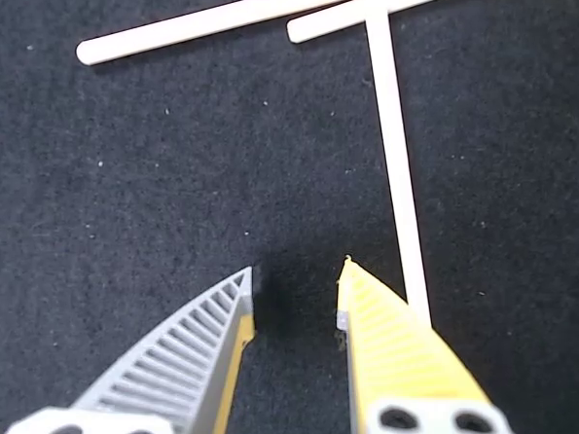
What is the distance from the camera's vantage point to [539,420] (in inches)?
5.04

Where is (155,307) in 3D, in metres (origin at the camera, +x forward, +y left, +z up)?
(0.128, 0.039, -0.026)

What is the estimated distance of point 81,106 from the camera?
0.403 ft

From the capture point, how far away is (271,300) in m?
0.127

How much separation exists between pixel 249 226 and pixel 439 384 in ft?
0.216

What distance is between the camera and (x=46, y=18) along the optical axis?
121 mm

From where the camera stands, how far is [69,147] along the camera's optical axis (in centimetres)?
12.4

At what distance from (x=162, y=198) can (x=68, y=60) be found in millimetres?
46

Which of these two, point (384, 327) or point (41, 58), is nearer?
point (384, 327)

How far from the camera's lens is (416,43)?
0.119m

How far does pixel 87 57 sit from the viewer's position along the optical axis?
0.119m

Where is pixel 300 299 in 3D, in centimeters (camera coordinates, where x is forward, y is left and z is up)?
(12.6, -0.3, -2.3)

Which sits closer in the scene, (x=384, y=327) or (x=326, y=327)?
(x=384, y=327)

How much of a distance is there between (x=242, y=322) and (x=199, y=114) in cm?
5.8

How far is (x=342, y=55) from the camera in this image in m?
0.120

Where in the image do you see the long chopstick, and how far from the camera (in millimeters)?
(396, 169), 120 millimeters

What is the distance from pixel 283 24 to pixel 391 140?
0.043 metres
